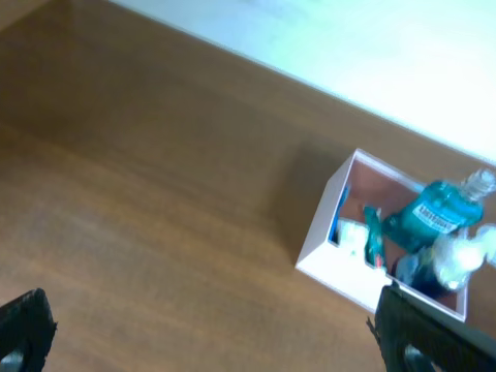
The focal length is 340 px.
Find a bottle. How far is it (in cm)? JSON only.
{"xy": [446, 208], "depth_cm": 46.3}
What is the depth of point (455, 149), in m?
0.753
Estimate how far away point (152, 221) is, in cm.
48.2
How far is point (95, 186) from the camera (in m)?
0.492
